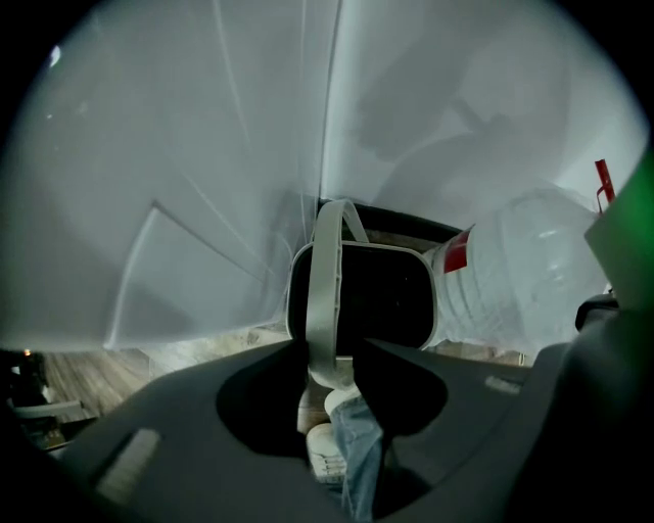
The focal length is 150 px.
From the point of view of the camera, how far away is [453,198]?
0.30 meters

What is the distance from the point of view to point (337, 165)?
0.28 meters

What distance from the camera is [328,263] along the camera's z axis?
0.324 ft

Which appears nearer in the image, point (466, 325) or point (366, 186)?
point (466, 325)

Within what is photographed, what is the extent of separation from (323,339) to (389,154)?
0.31m

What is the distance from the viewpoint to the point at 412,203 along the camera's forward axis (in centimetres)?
34.8

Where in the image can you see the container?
(384, 297)

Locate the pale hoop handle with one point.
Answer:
[325,275]

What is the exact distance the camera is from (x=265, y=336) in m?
0.35

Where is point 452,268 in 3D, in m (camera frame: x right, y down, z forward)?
(0.217, 0.009, 0.229)

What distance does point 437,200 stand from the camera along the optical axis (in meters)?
0.32

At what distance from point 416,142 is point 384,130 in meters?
0.06

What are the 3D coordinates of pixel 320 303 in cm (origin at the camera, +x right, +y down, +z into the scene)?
(-0.5, 2.6, 9.4)

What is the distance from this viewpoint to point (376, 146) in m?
0.23

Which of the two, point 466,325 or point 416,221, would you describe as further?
point 416,221

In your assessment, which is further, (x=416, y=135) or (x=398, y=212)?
(x=398, y=212)

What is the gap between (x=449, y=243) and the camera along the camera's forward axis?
26.5 cm

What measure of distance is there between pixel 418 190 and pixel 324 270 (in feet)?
1.11

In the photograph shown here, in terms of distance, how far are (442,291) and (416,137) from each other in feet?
0.90
